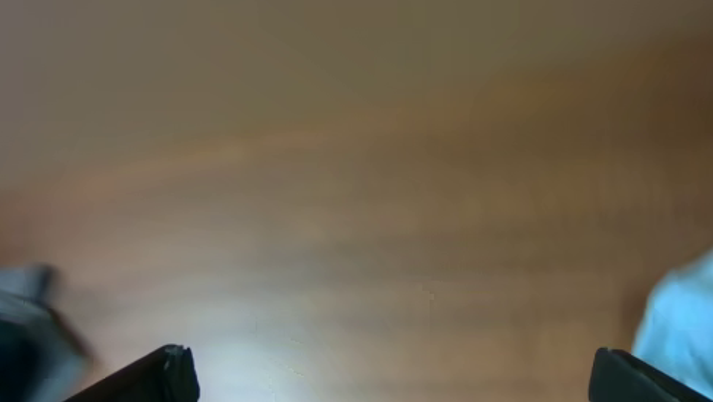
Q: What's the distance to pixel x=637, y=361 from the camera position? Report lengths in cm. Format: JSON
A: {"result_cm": 8.0}
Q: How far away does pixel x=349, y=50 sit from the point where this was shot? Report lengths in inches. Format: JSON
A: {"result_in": 19.8}
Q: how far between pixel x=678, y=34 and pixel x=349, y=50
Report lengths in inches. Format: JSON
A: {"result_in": 13.3}
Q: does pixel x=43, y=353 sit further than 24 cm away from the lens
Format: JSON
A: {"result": true}
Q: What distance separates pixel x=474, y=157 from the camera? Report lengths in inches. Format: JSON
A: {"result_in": 19.1}
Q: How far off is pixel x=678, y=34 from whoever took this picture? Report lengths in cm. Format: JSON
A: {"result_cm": 45.1}
